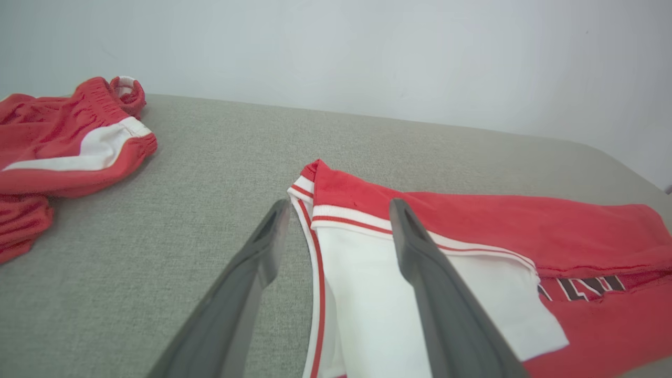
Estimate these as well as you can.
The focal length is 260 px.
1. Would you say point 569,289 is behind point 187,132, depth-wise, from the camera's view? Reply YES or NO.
NO
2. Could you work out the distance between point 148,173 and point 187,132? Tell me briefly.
I get 78 millimeters.
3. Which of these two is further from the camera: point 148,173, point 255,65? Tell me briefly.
Point 255,65, by depth.
